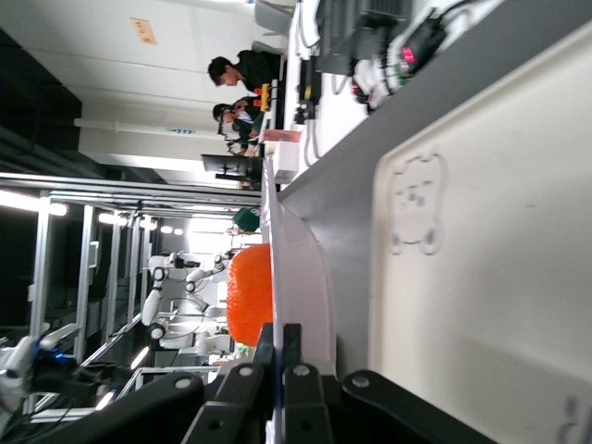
**Question:** How far is the tray @ (482, 240) away from the point at (525, 201)?
**Answer:** 1.7 inches

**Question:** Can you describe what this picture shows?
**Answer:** A sideways view from a gripper shows its black fingers at the edge of a pale dish holding an orange fruit, with a cream tray decorated with a cartoon animal nearby and robot arms and people in the background.

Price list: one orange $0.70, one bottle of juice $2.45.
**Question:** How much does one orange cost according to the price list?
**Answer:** One orange costs $0.70.

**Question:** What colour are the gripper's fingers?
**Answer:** Black

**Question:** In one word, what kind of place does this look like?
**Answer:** Lab

**Question:** How far back from the lens is the orange @ (250, 292)?
**Answer:** 8.0 inches

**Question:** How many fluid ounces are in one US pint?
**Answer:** 16 fluid ounces

**Question:** Tell me how far it is between the point at (482, 47) and the orange @ (250, 292).
**Answer:** 9.8 inches

